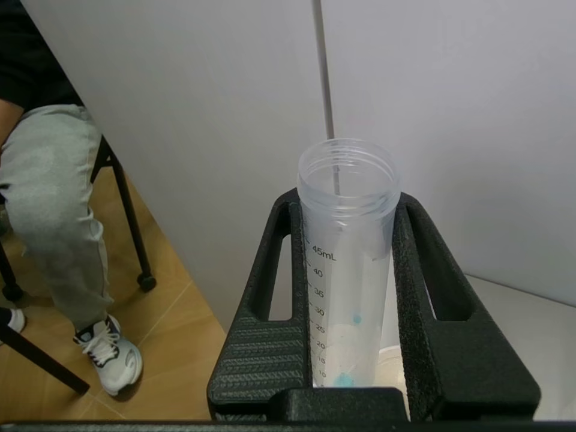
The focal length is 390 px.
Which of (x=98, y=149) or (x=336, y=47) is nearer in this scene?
(x=336, y=47)

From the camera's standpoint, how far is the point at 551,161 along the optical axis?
24.2 cm

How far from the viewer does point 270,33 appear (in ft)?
0.961

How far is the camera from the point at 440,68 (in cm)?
24.0

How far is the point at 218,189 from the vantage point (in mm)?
521

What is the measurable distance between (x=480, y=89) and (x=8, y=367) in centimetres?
157.4

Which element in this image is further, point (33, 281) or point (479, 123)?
point (33, 281)

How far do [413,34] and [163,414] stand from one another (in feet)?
3.763

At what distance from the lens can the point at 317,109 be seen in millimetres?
318

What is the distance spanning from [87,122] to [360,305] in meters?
1.213

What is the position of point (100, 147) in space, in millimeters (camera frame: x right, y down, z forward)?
(-582, -215, 1241)

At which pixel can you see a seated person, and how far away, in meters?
(41, 179), 0.905 meters

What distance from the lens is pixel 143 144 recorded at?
0.555 m

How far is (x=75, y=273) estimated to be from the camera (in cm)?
97.2

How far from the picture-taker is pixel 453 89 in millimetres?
244

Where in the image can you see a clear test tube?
[348, 251]

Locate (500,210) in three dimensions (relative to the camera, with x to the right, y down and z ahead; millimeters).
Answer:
(166, -4, 290)

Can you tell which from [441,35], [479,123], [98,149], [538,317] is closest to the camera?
[441,35]

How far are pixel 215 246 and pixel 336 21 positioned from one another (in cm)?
49.4
